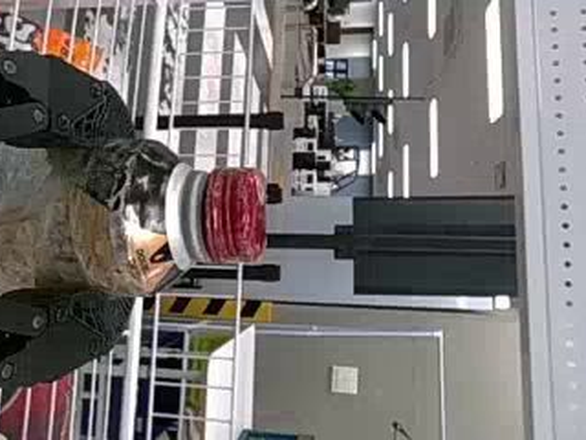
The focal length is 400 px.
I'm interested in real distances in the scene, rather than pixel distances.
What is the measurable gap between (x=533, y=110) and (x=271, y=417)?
1.938m

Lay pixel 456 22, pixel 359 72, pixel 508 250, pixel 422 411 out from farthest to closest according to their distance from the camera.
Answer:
pixel 359 72, pixel 456 22, pixel 422 411, pixel 508 250

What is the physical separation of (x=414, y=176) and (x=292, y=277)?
577.3 cm

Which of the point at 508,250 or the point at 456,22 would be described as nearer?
the point at 508,250

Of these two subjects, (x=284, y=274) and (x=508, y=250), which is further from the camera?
(x=284, y=274)

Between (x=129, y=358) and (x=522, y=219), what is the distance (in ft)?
1.210

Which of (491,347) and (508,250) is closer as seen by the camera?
(508,250)

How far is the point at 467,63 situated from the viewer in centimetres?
476.3

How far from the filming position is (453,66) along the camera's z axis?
5.314 meters

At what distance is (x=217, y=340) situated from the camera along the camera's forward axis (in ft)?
5.578

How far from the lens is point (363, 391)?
1.901 metres

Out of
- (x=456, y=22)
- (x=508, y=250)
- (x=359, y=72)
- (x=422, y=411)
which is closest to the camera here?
(x=508, y=250)

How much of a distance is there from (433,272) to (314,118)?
8.261m

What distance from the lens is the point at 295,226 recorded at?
206.4 cm

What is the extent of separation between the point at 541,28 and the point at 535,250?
0.199 meters

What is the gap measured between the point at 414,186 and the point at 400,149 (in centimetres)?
158.1

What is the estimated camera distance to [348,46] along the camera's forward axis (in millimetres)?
12789

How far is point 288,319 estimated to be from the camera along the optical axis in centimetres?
202.6

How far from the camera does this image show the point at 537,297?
333mm

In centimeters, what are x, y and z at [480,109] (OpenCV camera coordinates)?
(201.5, -119.4, 434.9)

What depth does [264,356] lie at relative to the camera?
1986mm

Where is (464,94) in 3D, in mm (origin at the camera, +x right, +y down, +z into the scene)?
(2062, -1517, 4870)

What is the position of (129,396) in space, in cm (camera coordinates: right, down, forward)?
(-14.8, 16.0, 35.0)
